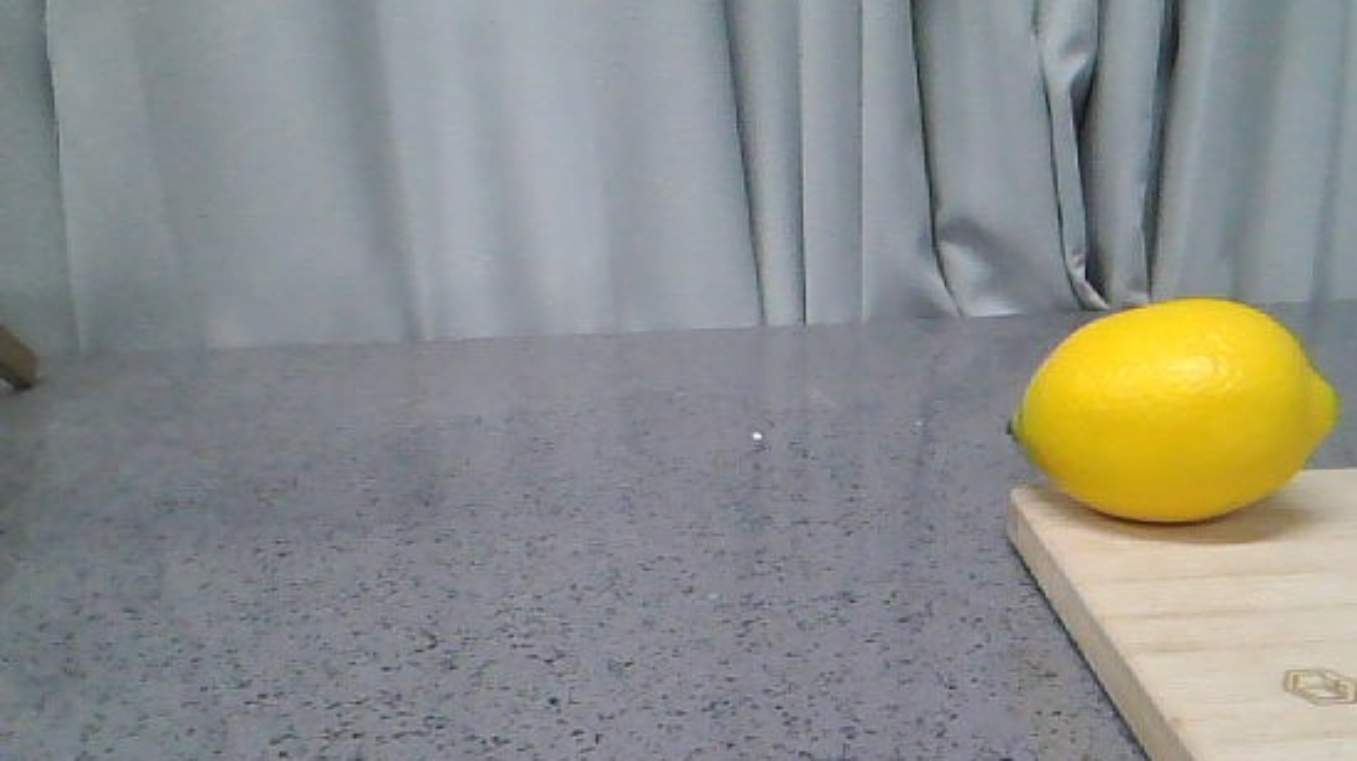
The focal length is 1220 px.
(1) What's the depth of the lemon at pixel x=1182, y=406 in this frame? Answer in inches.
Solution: Approximately 13.4 in.
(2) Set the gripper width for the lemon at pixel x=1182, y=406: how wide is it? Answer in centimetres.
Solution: I'd put it at 7.5 cm.
